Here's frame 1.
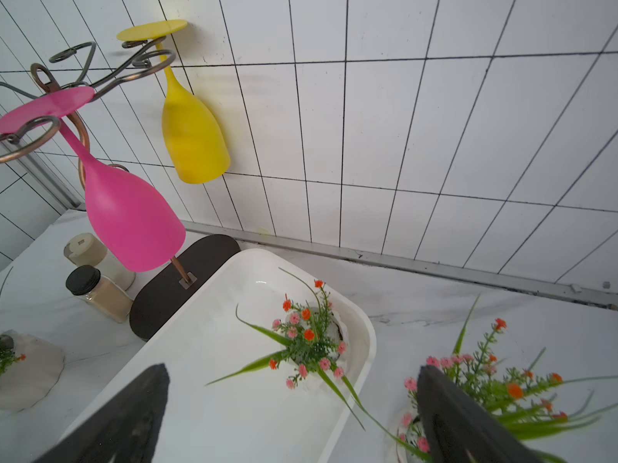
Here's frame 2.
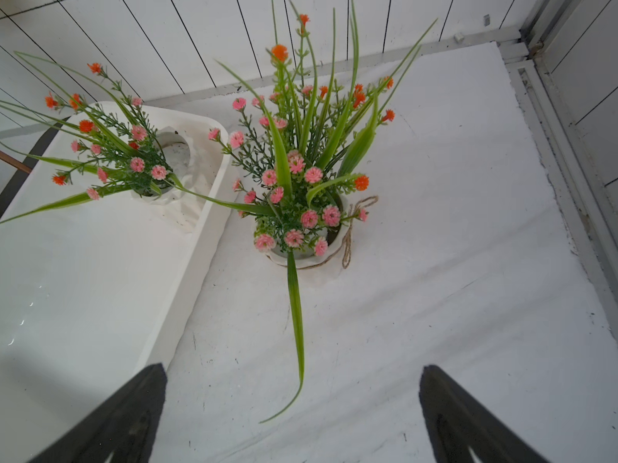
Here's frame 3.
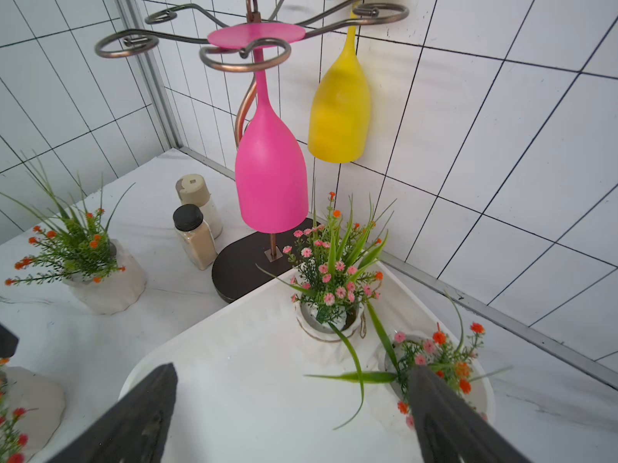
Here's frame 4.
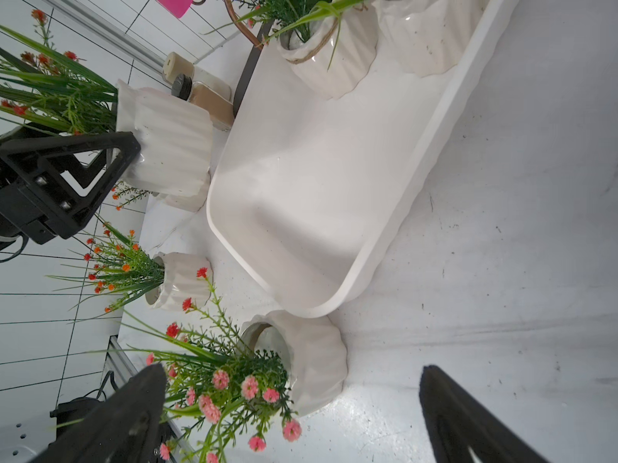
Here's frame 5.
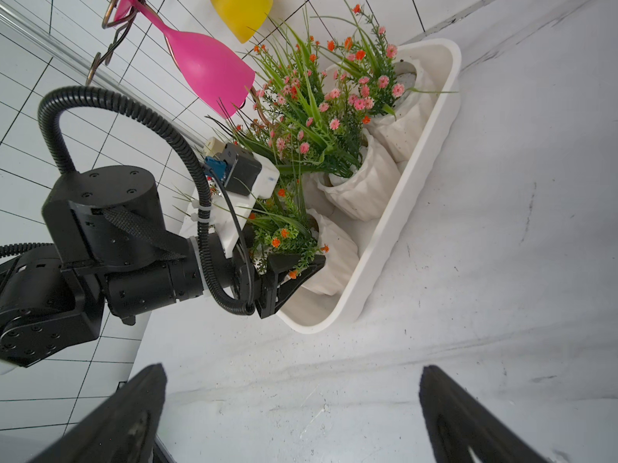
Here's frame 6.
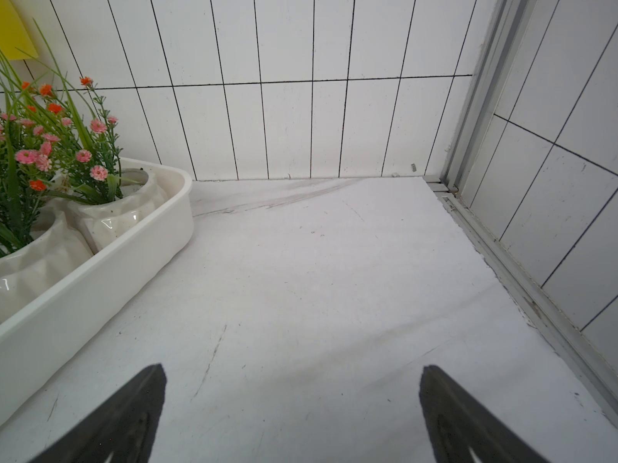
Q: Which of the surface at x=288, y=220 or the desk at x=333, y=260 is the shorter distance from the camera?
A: The desk at x=333, y=260.
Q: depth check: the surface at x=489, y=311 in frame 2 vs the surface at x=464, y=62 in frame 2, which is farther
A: The surface at x=464, y=62 in frame 2.
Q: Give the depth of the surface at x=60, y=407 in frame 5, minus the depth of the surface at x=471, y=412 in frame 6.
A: 0.536 metres.
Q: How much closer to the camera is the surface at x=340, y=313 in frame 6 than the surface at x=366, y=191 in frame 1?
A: 0.160 metres.
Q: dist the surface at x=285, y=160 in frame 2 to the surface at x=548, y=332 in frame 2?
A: 0.268 metres.
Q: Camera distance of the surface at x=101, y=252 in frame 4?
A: 0.332 metres.
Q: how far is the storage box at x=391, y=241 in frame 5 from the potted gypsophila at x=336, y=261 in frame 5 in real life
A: 0.067 metres.
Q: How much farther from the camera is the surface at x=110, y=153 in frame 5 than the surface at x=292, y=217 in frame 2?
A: 0.578 metres.
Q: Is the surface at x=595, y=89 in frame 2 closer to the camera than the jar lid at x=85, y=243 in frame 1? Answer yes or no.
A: Yes.
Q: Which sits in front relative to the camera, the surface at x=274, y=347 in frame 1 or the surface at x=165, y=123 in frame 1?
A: The surface at x=165, y=123 in frame 1.
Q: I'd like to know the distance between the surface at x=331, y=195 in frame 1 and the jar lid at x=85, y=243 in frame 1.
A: 0.410 metres.
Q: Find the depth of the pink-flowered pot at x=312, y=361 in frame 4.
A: 0.223 metres.
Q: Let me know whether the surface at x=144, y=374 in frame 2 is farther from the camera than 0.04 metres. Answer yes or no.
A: Yes.
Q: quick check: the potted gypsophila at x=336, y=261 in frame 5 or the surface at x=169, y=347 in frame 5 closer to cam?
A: The potted gypsophila at x=336, y=261 in frame 5.
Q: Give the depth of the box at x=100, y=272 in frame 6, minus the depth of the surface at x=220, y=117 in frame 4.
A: -0.262 metres.
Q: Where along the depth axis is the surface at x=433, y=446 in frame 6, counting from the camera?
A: 0.092 metres.
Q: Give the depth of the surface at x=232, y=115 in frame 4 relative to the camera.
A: 0.461 metres.
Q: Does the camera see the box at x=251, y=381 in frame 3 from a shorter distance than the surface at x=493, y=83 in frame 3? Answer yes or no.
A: No.
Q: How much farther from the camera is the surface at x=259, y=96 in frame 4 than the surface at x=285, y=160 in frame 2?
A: 0.192 metres.
